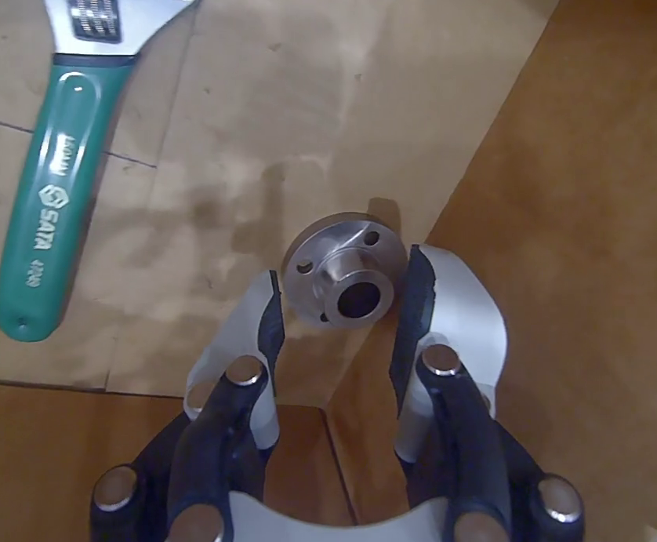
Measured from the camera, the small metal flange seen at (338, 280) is 15 cm away.
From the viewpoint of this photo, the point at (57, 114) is 11 cm away.
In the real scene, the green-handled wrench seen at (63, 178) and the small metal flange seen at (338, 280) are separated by 10 cm, point to point.
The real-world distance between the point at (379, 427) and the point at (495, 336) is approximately 9 cm.
